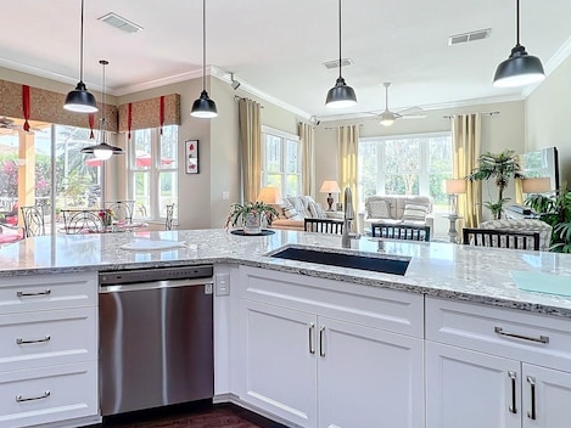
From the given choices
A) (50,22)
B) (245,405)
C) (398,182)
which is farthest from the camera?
(398,182)

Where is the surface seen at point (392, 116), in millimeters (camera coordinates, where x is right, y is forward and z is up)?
(1867, 6274, 1773)

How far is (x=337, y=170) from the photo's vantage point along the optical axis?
8811mm

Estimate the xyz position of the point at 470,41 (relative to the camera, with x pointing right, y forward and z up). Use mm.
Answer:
(2202, 4273, 2097)

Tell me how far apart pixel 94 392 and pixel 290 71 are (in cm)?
467

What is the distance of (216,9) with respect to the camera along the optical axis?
313 cm

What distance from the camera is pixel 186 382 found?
6.78ft

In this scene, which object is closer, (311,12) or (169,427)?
(169,427)

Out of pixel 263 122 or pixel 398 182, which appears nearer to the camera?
pixel 263 122

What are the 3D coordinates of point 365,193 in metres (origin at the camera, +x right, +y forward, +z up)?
(1.91, 8.74, 0.54)

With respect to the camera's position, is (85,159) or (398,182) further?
(398,182)

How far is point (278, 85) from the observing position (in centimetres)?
590

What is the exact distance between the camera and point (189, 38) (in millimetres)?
3735

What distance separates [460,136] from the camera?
24.7 feet

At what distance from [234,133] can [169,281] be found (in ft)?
13.0

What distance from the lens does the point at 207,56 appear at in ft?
14.3

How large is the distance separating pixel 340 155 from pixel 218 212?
4.42m

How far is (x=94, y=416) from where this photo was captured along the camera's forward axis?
6.30ft

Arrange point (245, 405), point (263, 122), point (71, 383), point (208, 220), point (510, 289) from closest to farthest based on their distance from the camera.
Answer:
point (510, 289) → point (71, 383) → point (245, 405) → point (208, 220) → point (263, 122)

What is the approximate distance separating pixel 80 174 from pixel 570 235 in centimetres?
643

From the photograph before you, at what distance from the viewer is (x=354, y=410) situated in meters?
1.77

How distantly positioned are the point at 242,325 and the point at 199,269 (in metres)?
0.41

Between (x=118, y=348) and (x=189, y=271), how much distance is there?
55 cm
